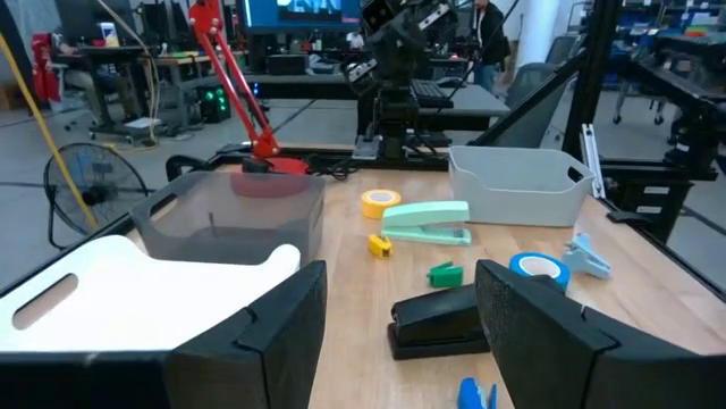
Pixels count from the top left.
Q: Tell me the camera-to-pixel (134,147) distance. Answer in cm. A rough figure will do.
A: Depth: 395 cm.
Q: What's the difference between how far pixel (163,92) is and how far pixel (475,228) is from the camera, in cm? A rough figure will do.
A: Pixel (163,92) is 395 cm farther back.
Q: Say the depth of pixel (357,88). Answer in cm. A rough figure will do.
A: 57 cm.
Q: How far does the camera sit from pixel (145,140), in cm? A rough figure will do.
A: Roughly 415 cm from the viewpoint.
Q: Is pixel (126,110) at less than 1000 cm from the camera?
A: yes
